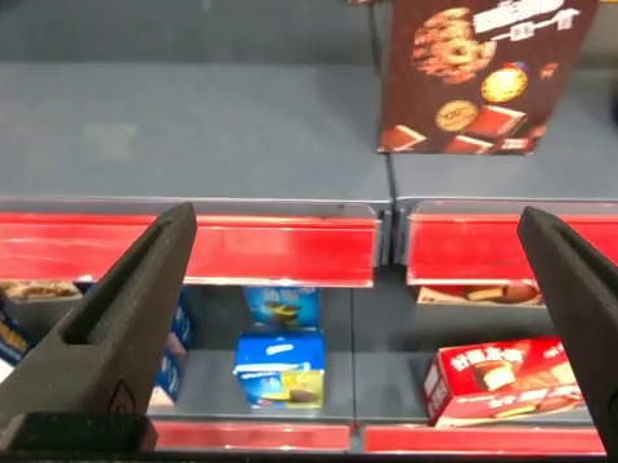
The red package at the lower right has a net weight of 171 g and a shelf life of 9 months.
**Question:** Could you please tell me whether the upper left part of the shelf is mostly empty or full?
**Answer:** Mostly empty

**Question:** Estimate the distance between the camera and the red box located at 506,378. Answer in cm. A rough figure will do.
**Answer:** approx. 44 cm

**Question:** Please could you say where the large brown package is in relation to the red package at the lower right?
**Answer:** On the shelf above it

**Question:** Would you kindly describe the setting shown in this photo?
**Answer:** Packaged goods are displayed on grey shelves, like those in a shop.

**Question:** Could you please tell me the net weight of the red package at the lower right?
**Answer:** The net weight of the red package is 171 g.

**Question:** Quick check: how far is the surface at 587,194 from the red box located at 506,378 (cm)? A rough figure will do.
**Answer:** approx. 29 cm

